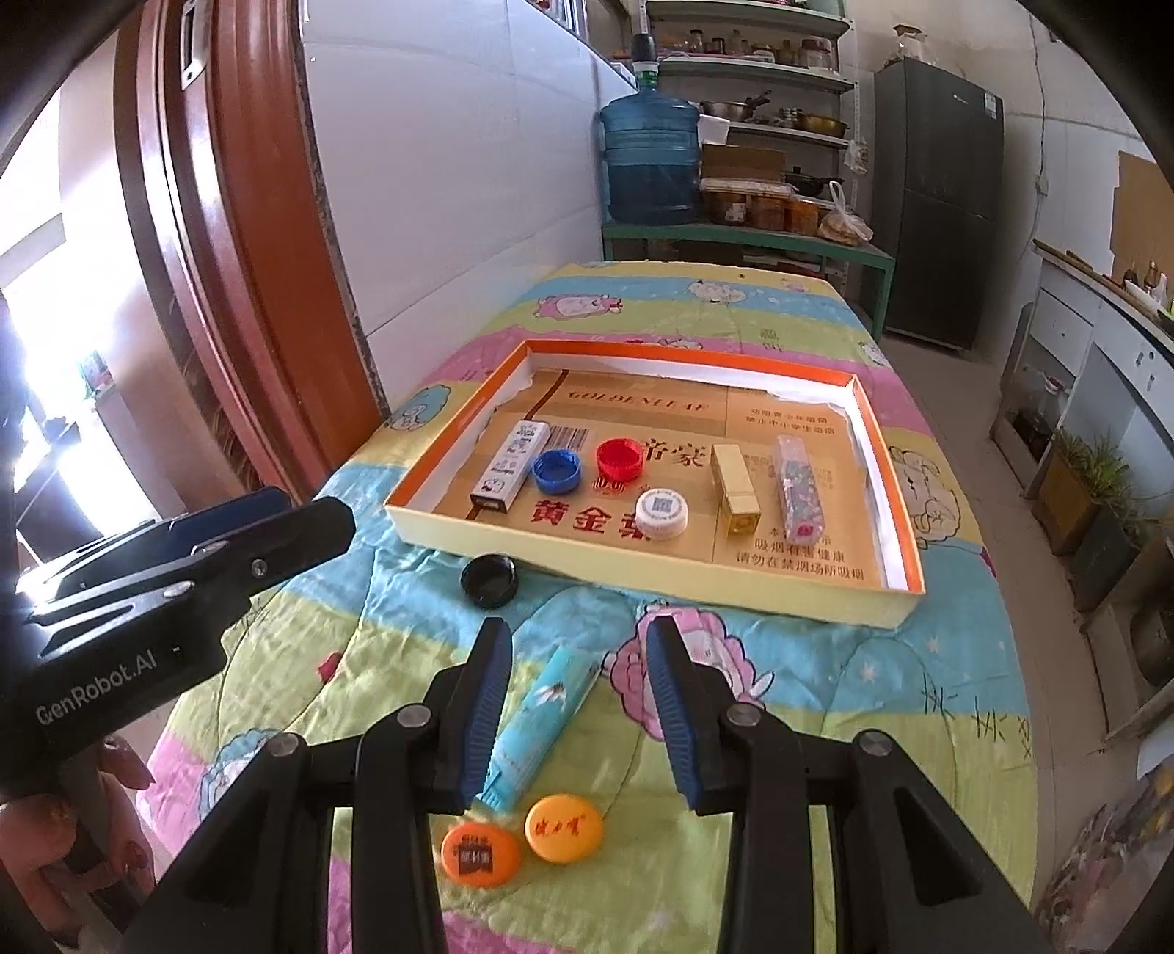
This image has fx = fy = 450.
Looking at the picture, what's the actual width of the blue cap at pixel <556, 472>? The true width of the blue cap at pixel <556, 472> is 0.031 meters.
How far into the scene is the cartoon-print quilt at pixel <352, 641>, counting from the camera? The cartoon-print quilt lies at roughly 0.216 meters from the camera.
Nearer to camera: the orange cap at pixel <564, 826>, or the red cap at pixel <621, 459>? Comparing how far the orange cap at pixel <564, 826> and the red cap at pixel <621, 459> are from the camera, the nearer is the orange cap.
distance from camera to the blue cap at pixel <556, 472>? The z-distance from the camera to the blue cap at pixel <556, 472> is 0.289 meters.
